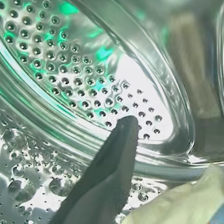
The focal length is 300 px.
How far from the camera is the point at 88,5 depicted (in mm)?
342

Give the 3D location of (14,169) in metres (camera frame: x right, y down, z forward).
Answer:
(-0.101, 0.061, 0.369)

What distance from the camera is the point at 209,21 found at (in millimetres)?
302

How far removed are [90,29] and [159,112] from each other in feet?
0.442

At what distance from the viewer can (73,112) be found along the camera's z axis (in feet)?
1.440

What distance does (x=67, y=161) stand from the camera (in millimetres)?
415

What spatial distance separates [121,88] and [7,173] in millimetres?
157

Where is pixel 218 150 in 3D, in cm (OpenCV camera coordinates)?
(14.1, 5.3, 39.7)

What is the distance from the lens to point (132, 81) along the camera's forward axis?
1.277ft

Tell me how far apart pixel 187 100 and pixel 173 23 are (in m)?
0.099

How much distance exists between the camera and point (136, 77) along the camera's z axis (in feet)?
1.255

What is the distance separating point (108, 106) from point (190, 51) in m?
0.145

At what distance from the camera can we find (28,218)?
340 millimetres

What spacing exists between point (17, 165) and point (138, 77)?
0.547 feet

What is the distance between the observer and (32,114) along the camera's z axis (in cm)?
43.4

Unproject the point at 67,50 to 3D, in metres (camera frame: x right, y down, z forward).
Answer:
(-0.052, -0.076, 0.392)

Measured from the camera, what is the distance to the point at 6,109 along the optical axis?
41.5 cm
